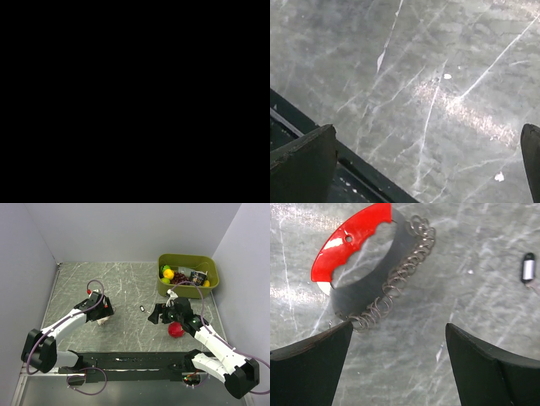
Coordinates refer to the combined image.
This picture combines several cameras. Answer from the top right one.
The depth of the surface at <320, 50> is 42.4 cm.
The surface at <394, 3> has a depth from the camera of 35.2 cm.
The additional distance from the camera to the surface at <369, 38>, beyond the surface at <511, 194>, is 9.1 cm.
